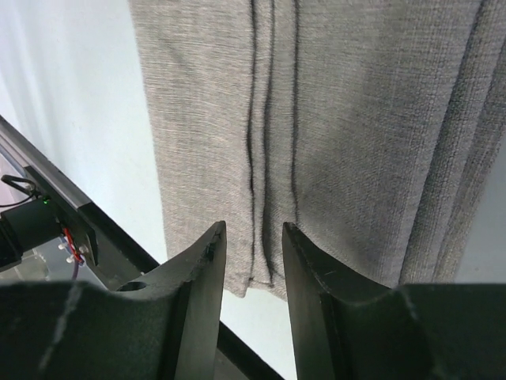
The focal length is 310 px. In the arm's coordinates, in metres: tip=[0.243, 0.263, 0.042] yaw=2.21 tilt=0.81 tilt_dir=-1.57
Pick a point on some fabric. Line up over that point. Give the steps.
Fabric: at (343, 119)
Spot straight below the gripper: (269, 209)
Error right in the image ≈ 0.035 m
Error up in the image ≈ 0.052 m
Image right, in the arm's axes = (cos(yaw), sin(yaw)) = (cos(2.21), sin(2.21)) = (-0.597, 0.803)
Image up, in the arm's axes = (-sin(yaw), cos(yaw)) = (-0.803, -0.597)
Move = error right · image right + error up · image up = 0.035 · (-0.597, 0.803) + 0.052 · (-0.803, -0.597) = (-0.063, -0.003) m
Goal = tip + move = (0.243, 0.263) + (-0.063, -0.003) = (0.180, 0.260) m
Length of the move = √((-0.063)² + (-0.003)²) = 0.063 m
Lined up already (within 0.02 m)? 0.063 ≥ 0.02, so no
